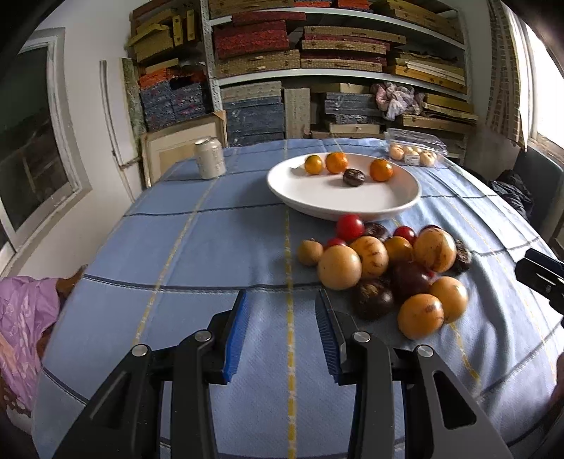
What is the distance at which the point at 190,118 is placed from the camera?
4.079 ft

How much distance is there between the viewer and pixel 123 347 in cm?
15.8

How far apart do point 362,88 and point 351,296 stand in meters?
1.542

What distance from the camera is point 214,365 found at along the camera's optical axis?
0.212ft

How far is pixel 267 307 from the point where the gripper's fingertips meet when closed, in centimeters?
7.6

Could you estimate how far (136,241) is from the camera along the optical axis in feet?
0.954

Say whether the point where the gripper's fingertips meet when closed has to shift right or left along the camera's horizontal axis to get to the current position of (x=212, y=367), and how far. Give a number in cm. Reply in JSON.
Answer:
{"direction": "left", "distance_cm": 2.4}

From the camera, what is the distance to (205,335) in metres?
0.076

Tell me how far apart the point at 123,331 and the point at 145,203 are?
1.003ft

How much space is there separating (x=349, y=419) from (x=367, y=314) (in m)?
0.090

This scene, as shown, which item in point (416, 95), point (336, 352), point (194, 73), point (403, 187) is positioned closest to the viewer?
point (336, 352)

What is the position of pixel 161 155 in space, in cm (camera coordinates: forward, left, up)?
(123.0, 83.3, 58.3)

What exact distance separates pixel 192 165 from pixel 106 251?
37.6 centimetres

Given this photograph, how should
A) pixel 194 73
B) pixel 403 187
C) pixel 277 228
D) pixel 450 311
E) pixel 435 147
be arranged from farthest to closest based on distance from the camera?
pixel 194 73
pixel 435 147
pixel 403 187
pixel 277 228
pixel 450 311

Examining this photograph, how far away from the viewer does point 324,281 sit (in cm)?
19.5

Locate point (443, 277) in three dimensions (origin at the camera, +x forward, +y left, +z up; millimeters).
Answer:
(161, -151, -34)

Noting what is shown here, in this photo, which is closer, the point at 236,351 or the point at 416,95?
the point at 236,351

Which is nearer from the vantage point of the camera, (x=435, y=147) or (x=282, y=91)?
(x=435, y=147)

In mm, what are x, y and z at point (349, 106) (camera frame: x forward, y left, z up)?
(1163, -428, 869)

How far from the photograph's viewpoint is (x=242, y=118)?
1.244 meters

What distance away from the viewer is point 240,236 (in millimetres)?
288

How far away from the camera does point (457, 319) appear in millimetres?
142

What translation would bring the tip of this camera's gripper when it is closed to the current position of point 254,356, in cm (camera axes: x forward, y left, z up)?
(3.0, 2.3, -6.1)

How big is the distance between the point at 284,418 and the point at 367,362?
0.105 metres

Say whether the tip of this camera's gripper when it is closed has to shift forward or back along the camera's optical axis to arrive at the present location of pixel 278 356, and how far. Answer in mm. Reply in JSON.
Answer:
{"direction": "forward", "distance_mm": 29}

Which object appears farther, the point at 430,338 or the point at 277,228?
the point at 277,228

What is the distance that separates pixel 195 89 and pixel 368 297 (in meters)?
1.588
